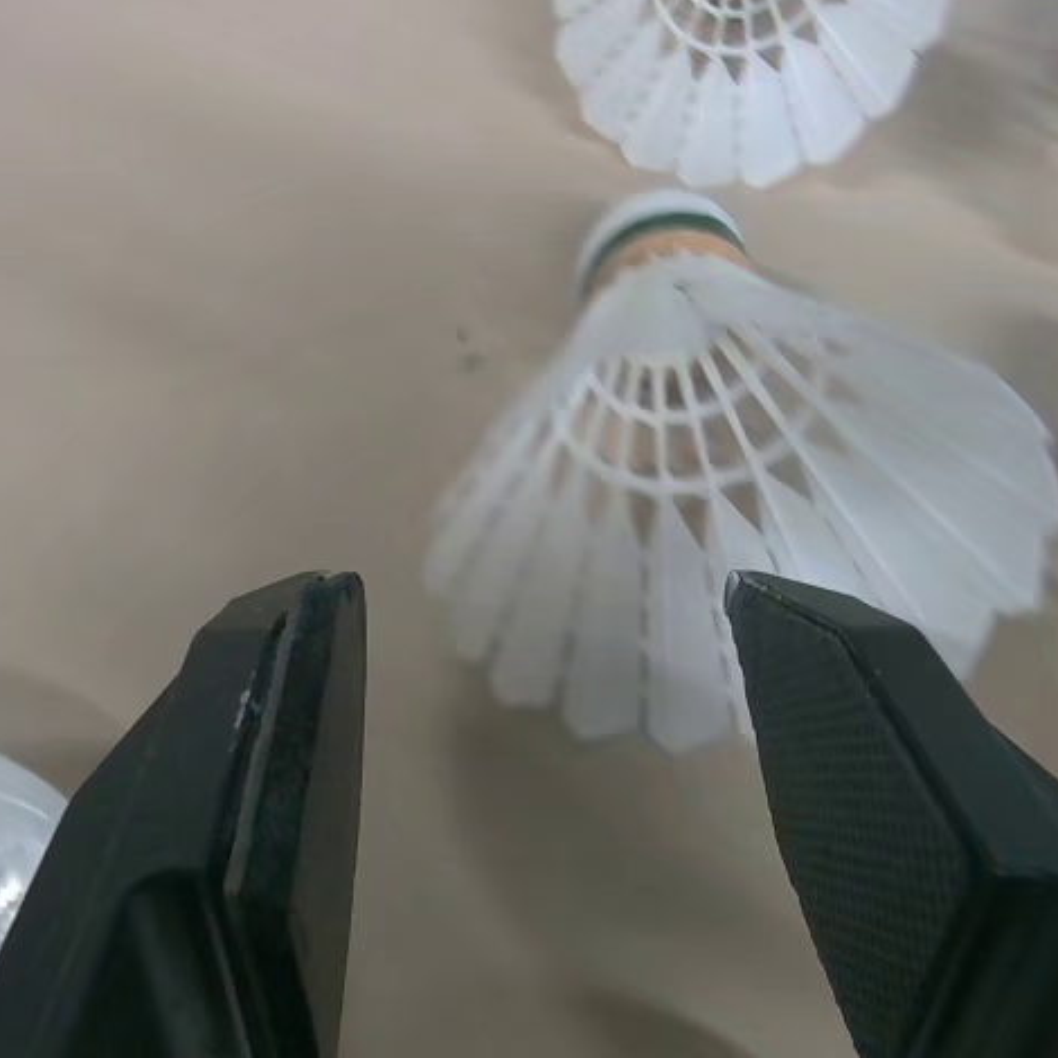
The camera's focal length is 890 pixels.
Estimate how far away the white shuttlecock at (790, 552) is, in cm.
11.3
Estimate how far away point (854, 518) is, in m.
0.120
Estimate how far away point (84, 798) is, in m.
0.064
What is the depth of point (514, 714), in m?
0.101
